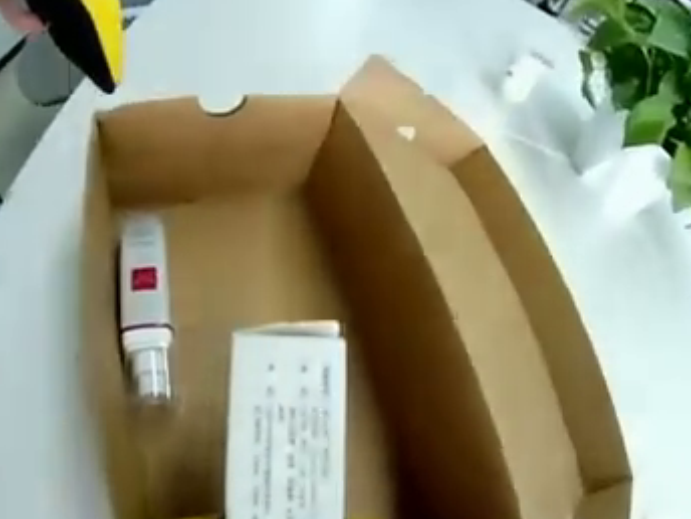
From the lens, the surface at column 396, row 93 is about 286 mm away.
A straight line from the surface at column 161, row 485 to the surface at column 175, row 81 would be 363 mm long.
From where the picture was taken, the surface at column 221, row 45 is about 438 mm away.
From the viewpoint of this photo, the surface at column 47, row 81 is 767 mm away.
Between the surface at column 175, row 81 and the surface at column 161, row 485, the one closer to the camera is the surface at column 161, row 485.
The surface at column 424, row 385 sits 213 mm from the camera.
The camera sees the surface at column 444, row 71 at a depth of 560 mm.
